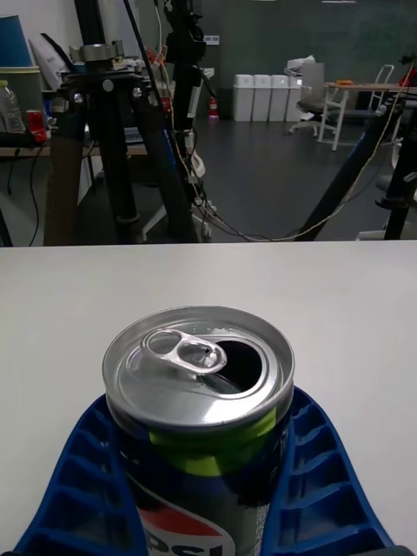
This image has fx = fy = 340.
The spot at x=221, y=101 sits 235.3 inches from the camera.
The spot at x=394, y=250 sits 14.6 inches from the camera.
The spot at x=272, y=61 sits 228.2 inches from the camera.
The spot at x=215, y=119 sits 243.3 inches from the camera.
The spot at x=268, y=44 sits 223.9 inches from the camera.
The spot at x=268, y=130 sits 215.4 inches from the camera.
